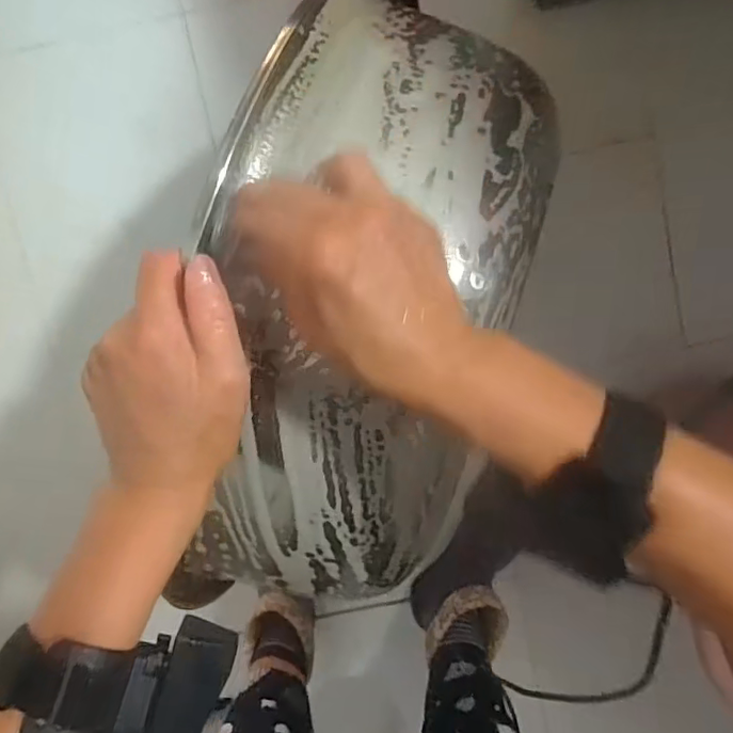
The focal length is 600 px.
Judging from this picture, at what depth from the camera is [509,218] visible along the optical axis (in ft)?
1.12

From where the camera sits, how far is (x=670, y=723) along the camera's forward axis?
1.02 metres

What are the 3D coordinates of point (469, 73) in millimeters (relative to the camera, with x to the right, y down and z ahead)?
(65, -185, 365)

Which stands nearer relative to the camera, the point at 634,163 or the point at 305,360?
the point at 305,360

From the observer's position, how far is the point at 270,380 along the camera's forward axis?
1.074ft

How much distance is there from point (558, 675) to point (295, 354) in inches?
34.52

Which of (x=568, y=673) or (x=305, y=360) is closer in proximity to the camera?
(x=305, y=360)

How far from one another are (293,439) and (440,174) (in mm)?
170

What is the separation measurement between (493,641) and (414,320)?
67.8 centimetres

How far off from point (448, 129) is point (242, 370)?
18.5 cm

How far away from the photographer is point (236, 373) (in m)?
0.27

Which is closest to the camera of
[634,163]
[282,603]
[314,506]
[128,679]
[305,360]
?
[128,679]

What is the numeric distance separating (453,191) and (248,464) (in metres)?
0.20

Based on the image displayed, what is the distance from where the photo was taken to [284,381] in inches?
12.87

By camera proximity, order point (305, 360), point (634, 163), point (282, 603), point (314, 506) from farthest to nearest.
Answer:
point (634, 163), point (282, 603), point (314, 506), point (305, 360)

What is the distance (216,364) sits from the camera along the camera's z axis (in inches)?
10.58

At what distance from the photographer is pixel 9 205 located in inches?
32.51

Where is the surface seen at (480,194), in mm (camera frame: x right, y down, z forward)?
(64, -97, 332)

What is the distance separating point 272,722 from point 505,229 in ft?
1.87

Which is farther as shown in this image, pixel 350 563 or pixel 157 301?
pixel 350 563

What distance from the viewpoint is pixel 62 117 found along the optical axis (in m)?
0.84

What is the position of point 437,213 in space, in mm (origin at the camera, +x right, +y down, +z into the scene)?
(39, -84, 324)

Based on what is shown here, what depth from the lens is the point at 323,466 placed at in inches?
13.53
